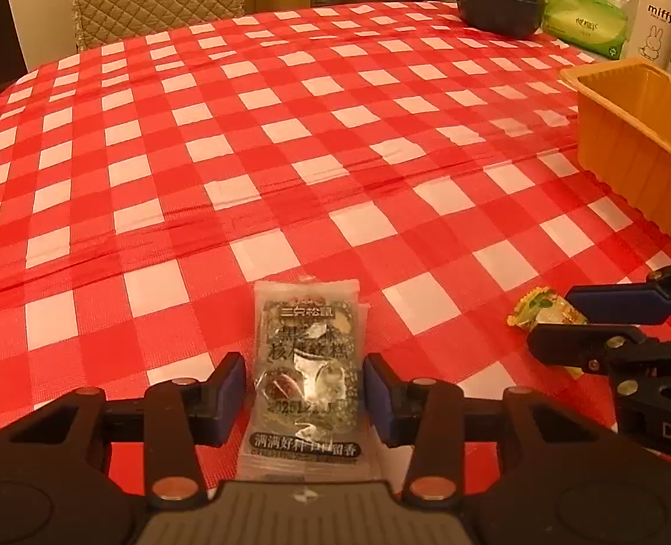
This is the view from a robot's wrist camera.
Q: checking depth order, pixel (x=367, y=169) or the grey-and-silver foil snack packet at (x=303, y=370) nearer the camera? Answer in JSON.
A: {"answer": "grey-and-silver foil snack packet at (x=303, y=370)"}
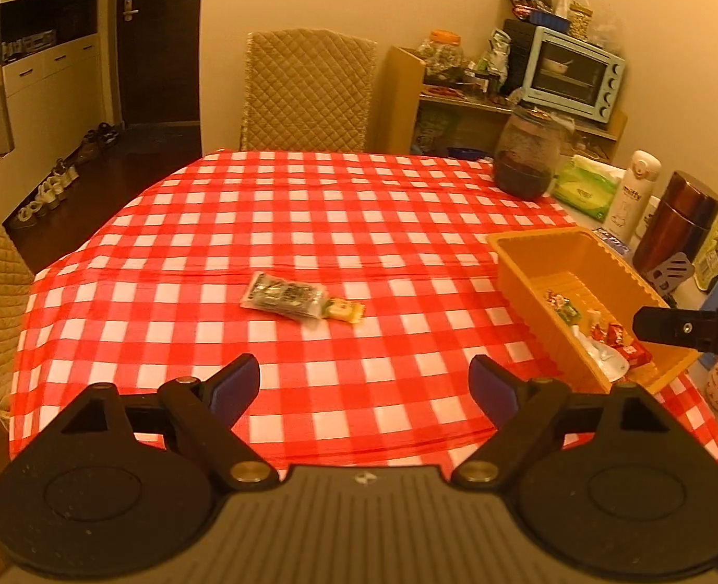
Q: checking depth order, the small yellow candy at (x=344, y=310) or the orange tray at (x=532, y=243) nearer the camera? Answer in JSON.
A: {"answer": "small yellow candy"}
